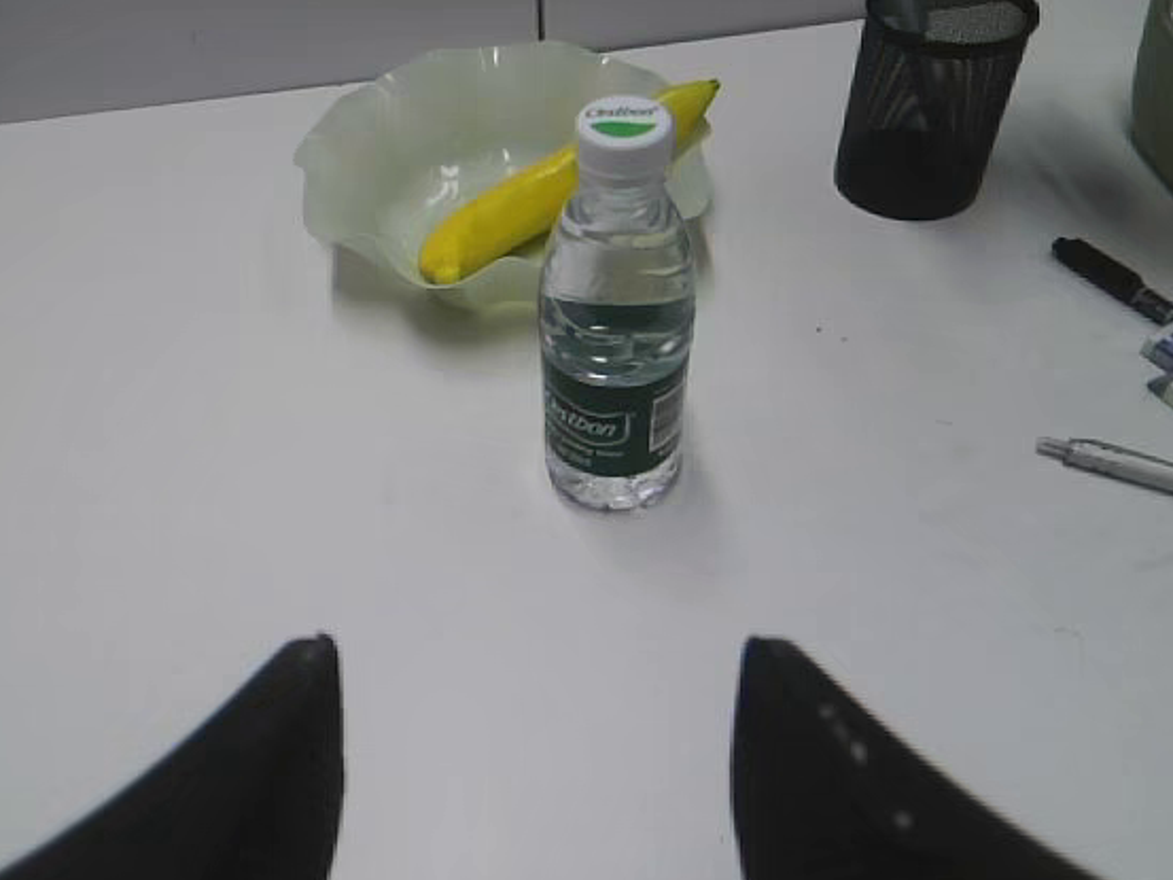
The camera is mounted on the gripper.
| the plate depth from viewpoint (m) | 0.59 |
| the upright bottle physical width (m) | 0.06 |
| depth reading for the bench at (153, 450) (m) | 0.48 |
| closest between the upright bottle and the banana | upright bottle |
